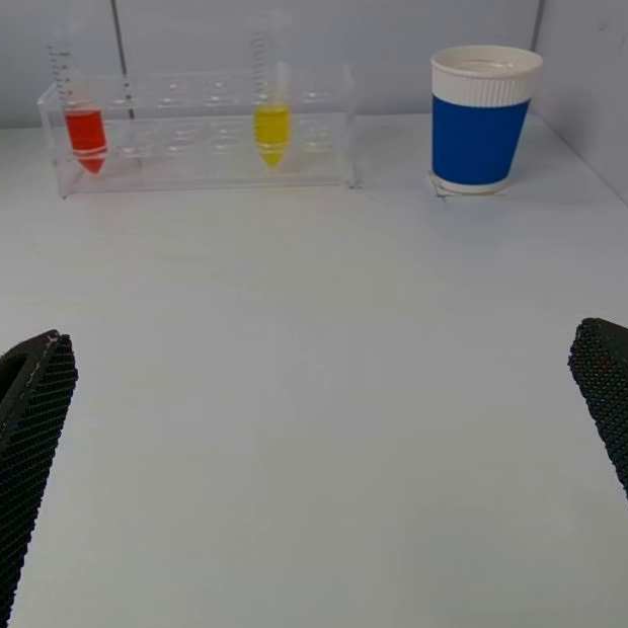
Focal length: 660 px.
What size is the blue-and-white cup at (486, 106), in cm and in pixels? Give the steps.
Physical span ≈ 10.7 cm
Edges: (486, 46), (486, 191)
Apparent span = 191 − 46 = 145 px
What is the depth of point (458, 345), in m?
0.356
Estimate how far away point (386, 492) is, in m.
0.279
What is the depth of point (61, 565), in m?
0.255
